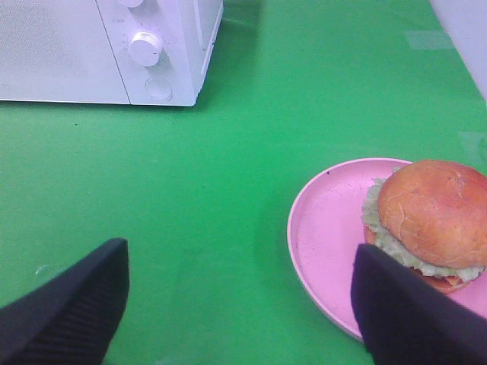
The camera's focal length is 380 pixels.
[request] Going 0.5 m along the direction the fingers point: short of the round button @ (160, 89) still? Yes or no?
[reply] no
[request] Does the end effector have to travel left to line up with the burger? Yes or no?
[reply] no
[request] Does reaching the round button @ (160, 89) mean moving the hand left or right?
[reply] left
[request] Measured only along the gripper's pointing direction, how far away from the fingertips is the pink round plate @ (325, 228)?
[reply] 0.247 m
